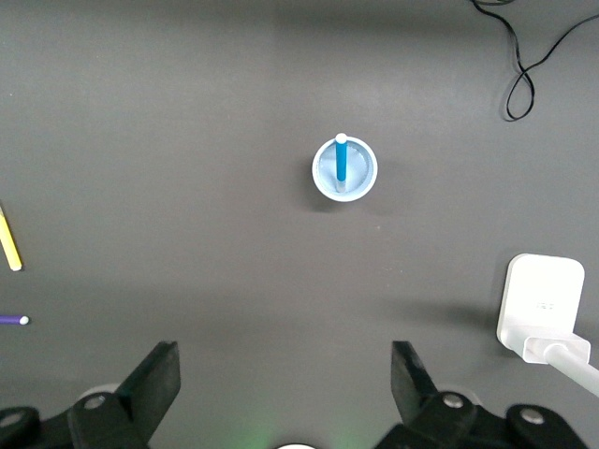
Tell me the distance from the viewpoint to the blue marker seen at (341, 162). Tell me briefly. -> It's about 51.8 centimeters away.
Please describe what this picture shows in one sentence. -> Black gripper fingers are visible at the bottom edge above a grey surface holding a small pale round container with a blue pen-like object in it, a white device, a black cable, and yellow and purple pen-like objects.
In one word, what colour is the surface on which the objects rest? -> Grey
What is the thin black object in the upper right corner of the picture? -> It is a black cable.
